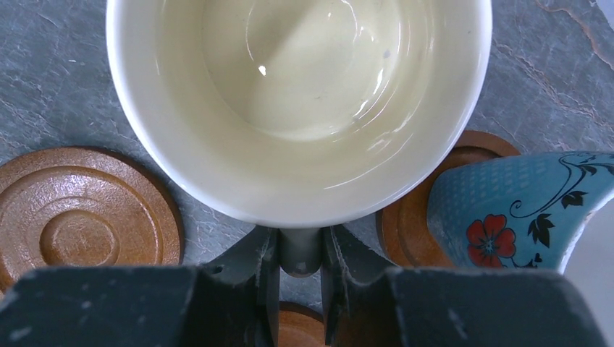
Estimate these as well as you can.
Input: Determine how far the end effector tips are from the coaster at column 410, row 246. I need it in centimeters. Number only.
Output: 9.1
